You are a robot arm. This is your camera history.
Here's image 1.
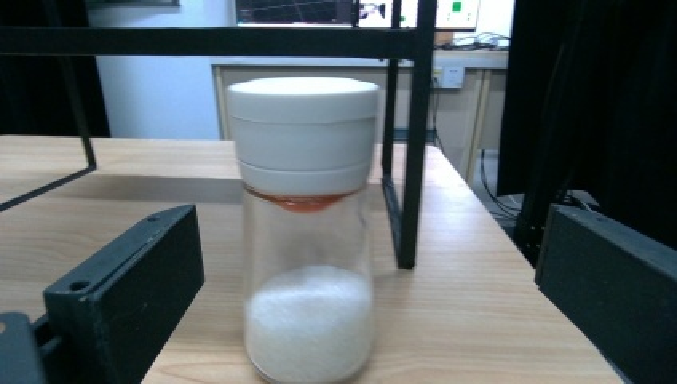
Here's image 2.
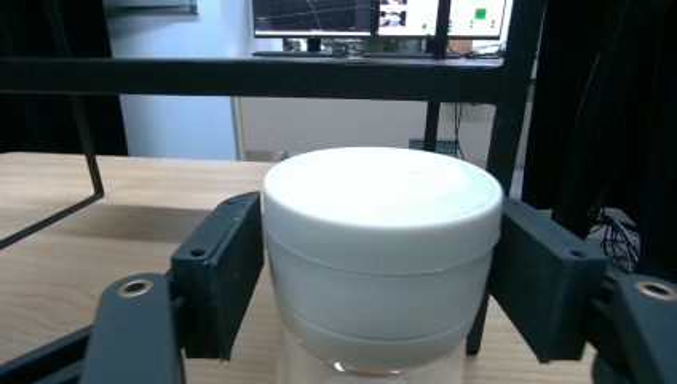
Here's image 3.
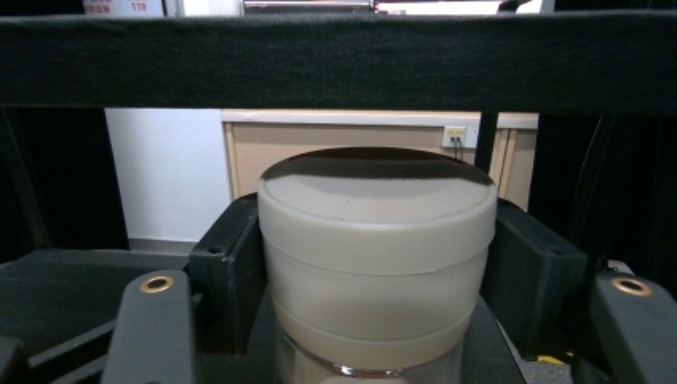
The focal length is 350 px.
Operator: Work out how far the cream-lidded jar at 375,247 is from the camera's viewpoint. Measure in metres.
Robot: Roughly 0.062 m.
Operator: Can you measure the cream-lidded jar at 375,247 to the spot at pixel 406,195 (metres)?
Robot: Roughly 0.015 m.
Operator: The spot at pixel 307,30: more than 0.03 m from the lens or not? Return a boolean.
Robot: True
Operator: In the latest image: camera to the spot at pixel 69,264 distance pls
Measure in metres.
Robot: Roughly 0.297 m.
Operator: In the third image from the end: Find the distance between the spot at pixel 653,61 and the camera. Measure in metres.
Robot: Roughly 0.975 m.
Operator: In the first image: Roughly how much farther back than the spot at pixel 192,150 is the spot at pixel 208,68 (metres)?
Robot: Roughly 1.024 m.
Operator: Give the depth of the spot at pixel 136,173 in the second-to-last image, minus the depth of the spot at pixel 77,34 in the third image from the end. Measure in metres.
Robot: 0.291 m.
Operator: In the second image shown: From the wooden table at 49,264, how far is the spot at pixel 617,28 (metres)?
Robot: Roughly 1.330 m.
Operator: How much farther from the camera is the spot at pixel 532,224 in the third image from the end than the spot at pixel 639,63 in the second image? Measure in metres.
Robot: 0.296 m.
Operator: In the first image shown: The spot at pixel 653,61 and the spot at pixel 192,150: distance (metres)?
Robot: Roughly 1.237 m.
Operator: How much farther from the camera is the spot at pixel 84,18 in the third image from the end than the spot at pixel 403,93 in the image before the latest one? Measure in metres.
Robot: 1.295 m.
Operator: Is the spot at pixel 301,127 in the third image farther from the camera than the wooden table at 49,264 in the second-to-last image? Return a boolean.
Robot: True
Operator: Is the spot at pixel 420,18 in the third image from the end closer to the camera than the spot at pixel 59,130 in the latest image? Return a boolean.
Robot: True
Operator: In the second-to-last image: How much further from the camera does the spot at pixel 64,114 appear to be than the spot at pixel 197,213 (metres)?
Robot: Roughly 1.136 m.
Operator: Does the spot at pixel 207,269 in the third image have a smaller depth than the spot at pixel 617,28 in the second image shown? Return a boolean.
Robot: True
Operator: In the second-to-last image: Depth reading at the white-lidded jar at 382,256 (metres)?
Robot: Roughly 0.063 m.
